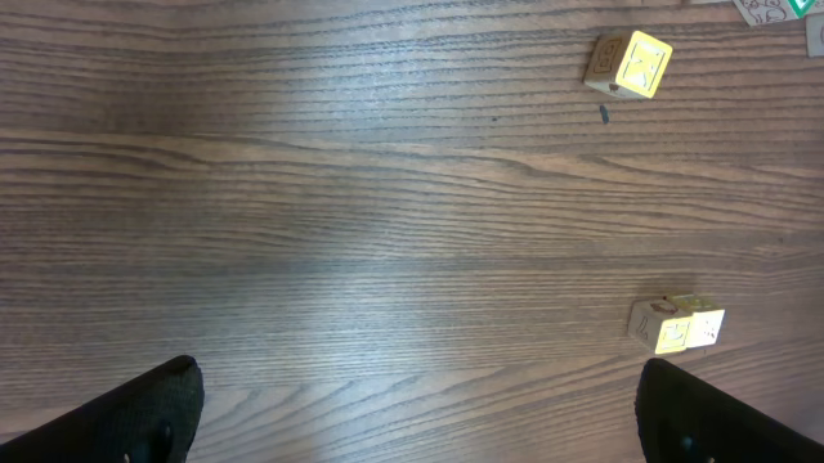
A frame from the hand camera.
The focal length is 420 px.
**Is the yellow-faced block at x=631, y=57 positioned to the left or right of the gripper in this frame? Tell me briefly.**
Right, as far as I can tell.

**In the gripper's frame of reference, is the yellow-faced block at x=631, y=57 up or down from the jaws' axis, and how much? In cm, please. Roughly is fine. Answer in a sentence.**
Nudge it 6 centimetres up.

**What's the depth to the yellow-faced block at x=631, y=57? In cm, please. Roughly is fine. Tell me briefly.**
Looks like 23 centimetres.

